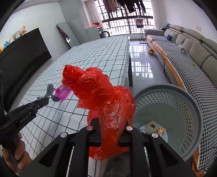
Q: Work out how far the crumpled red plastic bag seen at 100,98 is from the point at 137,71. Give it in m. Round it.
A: Somewhere around 1.57 m.
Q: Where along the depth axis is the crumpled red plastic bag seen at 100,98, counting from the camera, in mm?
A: Roughly 100 mm.
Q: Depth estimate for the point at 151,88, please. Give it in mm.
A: Roughly 257 mm.
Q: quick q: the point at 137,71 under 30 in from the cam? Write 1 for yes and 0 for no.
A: 0
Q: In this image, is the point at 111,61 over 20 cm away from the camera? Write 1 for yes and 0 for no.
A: 1
